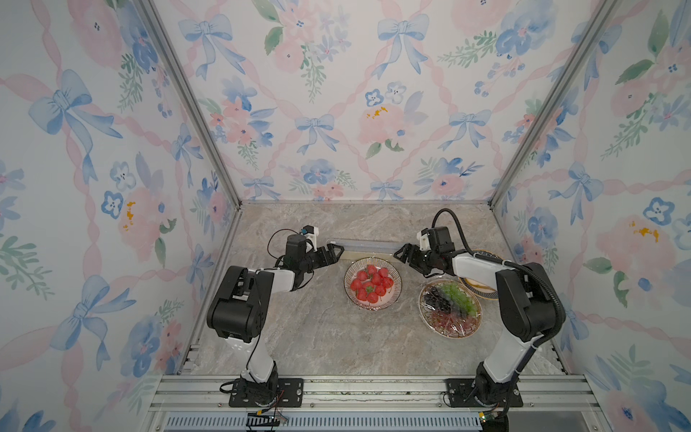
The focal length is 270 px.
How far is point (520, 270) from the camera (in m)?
0.528
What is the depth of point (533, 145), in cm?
100.6
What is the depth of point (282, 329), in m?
0.877
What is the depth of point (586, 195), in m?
0.786
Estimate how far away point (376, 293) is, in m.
0.919
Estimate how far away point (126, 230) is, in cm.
63.6
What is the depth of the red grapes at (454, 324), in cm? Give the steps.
Real size ≈ 15.3 cm
Edges: (430, 321), (478, 326)
Size in the image = √((478 - 430)² + (326 - 321)²) = 48 px
Depth = focal length × real size / size in the image = 270 × 15.3 / 48 = 86.1 cm
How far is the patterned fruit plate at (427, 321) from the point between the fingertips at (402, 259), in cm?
23.1
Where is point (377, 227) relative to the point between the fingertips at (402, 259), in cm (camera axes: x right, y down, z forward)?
-7.3, -11.8, 16.0
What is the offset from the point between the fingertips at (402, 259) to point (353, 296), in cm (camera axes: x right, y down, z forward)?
-18.0, 12.1, -6.8
